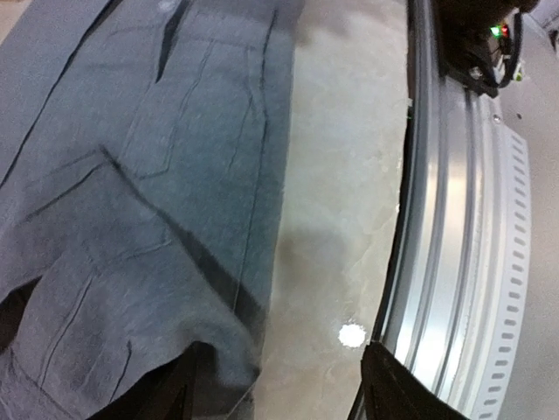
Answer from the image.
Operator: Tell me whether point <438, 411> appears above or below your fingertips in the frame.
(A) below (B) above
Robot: (A)
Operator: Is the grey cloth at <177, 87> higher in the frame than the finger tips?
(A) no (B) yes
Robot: (B)
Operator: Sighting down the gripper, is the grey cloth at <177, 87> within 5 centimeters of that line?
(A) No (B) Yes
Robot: (A)
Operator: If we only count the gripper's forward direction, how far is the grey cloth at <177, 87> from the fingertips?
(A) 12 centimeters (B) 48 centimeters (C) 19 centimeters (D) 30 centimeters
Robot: (A)
